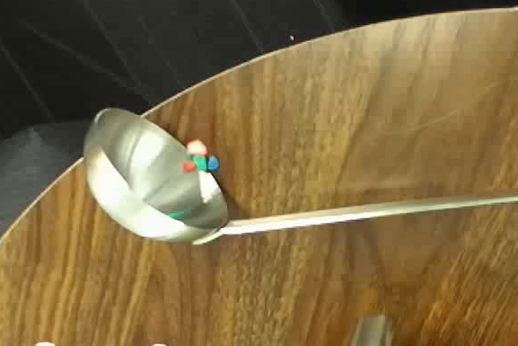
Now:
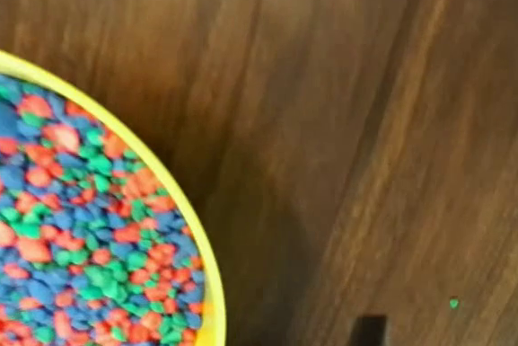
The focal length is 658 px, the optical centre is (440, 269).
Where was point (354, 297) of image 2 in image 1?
out of view
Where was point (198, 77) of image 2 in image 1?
out of view
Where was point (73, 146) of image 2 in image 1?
out of view
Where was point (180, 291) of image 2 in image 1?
out of view
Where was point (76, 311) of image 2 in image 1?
out of view
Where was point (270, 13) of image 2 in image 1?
out of view
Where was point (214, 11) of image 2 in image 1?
out of view
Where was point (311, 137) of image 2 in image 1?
out of view
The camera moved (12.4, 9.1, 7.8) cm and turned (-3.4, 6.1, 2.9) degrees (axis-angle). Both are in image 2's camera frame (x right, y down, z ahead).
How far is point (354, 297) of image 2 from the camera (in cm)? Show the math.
Same point in image 1: out of view, so can't triangulate
Estimated depth: about 30.2 cm
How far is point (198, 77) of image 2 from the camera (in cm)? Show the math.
Same point in image 1: out of view, so can't triangulate
Estimated depth: about 26.1 cm
